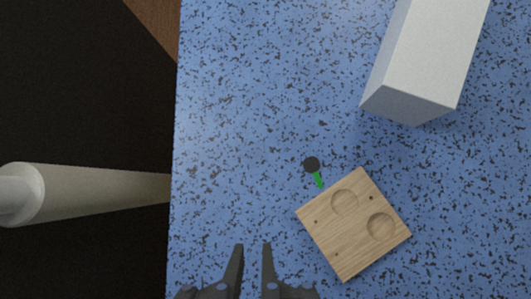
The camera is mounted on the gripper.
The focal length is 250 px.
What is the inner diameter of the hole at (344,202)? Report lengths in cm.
3.6
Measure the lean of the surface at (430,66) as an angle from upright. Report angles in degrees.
90
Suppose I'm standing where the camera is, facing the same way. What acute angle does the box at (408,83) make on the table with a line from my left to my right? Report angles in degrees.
68
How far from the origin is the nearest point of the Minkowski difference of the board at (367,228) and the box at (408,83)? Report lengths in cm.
7.7
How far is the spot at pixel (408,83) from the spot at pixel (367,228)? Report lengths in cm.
18.7
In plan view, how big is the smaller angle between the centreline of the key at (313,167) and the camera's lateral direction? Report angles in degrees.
69
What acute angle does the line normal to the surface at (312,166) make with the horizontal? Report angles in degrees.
90
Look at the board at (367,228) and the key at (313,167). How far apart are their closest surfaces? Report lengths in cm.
0.5
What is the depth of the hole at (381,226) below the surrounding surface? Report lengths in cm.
0.8
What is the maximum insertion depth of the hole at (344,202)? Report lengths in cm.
0.5
